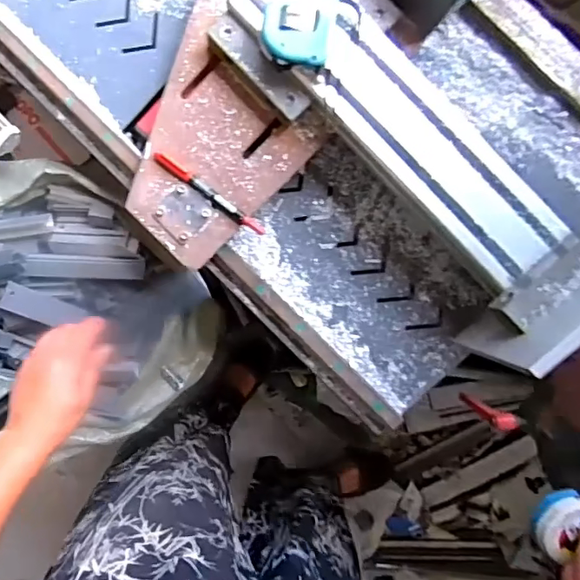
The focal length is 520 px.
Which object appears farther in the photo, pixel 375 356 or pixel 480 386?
pixel 480 386

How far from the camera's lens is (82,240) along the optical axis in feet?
2.12

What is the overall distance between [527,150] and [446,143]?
0.482ft

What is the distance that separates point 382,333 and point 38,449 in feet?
1.28

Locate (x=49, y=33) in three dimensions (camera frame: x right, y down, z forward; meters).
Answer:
(-0.278, -0.295, 0.563)

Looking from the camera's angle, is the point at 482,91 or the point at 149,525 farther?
the point at 482,91

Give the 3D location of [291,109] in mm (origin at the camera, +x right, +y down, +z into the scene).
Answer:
(-6, -174, 527)

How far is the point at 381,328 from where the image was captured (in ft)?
2.06

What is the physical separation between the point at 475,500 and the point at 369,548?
10.73 inches

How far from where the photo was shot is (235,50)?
515mm

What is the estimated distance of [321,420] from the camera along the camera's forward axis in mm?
1352

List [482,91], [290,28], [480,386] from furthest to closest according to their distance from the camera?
[480,386] → [482,91] → [290,28]

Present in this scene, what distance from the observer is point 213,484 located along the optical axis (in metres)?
0.68

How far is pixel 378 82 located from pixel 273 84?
0.10 metres

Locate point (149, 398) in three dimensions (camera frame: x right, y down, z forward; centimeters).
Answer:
(-20.5, 15.8, 72.1)

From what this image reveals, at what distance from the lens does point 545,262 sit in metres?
0.55

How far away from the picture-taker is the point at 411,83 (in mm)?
533

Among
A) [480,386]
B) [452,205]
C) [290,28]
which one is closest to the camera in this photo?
[290,28]

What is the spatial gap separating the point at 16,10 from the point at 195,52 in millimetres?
229

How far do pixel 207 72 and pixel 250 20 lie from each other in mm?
68

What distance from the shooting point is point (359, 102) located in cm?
52.9

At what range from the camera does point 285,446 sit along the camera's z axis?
1.37 m

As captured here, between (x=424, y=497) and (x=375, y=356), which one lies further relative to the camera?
(x=424, y=497)
